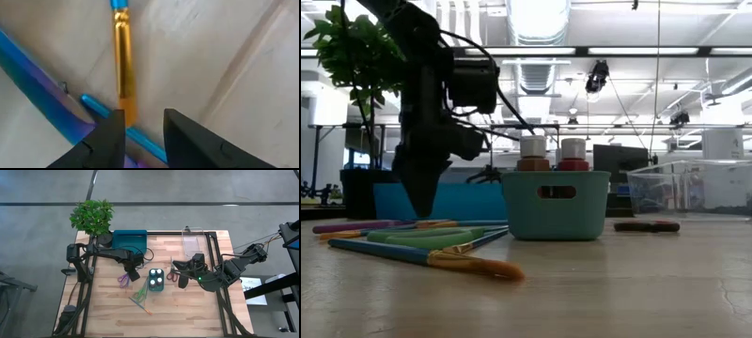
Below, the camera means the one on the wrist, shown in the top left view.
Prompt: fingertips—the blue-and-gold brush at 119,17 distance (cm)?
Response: approximately 4 cm

